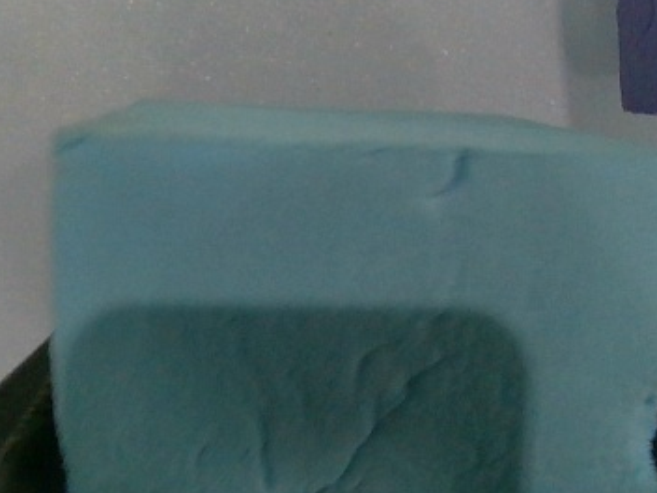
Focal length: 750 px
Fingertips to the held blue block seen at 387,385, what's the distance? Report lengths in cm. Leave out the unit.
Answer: 3.6
